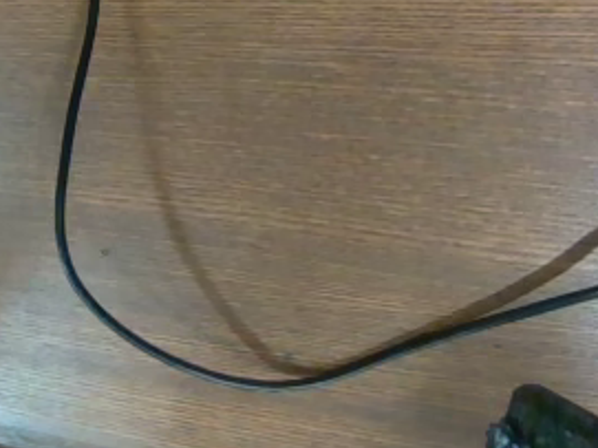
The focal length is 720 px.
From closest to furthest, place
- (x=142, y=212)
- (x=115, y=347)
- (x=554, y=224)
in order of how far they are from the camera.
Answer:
(x=554, y=224), (x=142, y=212), (x=115, y=347)

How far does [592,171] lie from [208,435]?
20.2 centimetres

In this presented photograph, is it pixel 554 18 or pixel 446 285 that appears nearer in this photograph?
pixel 554 18

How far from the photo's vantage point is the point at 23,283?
0.346 m

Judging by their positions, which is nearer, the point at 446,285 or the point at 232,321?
the point at 446,285

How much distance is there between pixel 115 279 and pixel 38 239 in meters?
0.044

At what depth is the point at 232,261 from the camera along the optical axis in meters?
0.322

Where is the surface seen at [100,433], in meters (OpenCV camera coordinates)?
(-0.101, 0.106, 0.361)

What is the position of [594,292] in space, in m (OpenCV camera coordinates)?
(0.108, 0.024, 0.297)

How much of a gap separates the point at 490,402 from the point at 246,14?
187 mm

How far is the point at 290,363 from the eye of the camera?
0.330m

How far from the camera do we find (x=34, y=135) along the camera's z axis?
1.060 ft

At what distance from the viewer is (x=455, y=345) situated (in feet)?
1.029

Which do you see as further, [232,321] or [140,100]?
[232,321]

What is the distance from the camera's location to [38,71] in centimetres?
31.3

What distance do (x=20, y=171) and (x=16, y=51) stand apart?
2.27 inches

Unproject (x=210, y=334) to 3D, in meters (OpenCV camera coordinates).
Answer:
(-0.042, 0.050, 0.333)

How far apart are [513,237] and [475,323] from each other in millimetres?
38

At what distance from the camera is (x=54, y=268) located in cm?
34.0

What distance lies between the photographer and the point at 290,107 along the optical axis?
0.977ft

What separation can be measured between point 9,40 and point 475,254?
8.81 inches

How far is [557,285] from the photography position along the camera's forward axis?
300mm

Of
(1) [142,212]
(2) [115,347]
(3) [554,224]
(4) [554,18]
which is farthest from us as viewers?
(2) [115,347]
